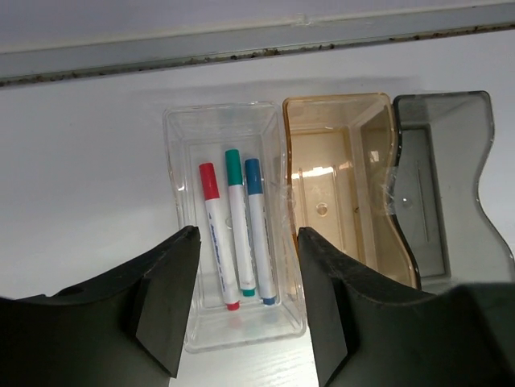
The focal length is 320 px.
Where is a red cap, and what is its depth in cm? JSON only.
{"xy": [208, 176], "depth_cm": 25.8}
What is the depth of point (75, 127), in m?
0.256
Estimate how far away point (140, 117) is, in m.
0.263
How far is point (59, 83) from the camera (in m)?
0.257
